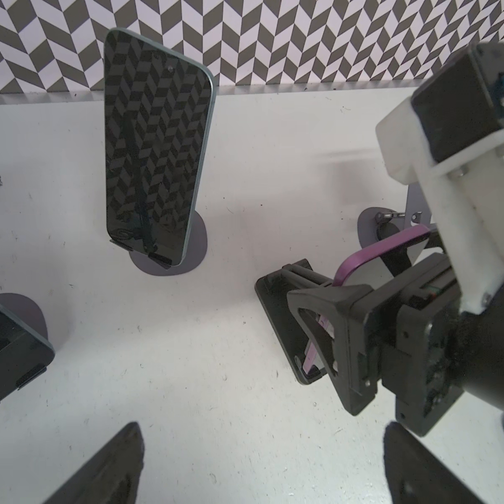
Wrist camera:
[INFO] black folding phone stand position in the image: 278,305
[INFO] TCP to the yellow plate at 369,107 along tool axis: No yellow plate in this image
